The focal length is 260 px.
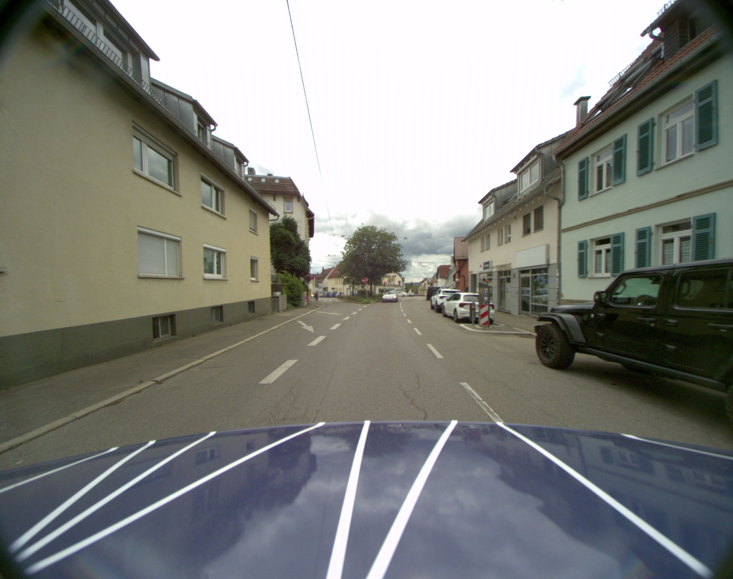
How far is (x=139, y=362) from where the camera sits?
6.65 meters

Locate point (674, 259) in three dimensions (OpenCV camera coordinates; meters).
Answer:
(8.18, -0.88, 6.85)

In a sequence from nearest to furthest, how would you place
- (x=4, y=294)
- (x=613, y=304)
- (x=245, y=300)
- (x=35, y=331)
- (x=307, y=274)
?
(x=613, y=304) → (x=4, y=294) → (x=35, y=331) → (x=245, y=300) → (x=307, y=274)

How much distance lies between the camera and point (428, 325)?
1196 cm

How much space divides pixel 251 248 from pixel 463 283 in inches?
1091

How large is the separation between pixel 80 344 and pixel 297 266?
19987 mm

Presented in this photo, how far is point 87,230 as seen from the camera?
18.9 feet

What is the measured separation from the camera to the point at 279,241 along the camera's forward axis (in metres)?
25.1

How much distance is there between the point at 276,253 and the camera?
25393 mm

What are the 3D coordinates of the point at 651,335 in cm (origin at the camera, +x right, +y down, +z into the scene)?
(363, 55, 330)

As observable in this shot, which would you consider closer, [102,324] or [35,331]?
[35,331]

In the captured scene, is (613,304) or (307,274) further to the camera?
(307,274)

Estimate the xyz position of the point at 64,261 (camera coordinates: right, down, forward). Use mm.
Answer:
(-6272, -639, 5315)

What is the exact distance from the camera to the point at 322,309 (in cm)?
2365

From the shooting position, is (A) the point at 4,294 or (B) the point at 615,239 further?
(B) the point at 615,239

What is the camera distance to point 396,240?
37663mm

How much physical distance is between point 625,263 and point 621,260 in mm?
157

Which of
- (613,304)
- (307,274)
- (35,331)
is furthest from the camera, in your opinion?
(307,274)

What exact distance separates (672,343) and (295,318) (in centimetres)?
1563

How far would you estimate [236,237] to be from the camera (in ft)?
42.3

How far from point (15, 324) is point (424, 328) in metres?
10.9

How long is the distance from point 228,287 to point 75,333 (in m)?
6.59

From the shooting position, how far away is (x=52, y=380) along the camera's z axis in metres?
5.06
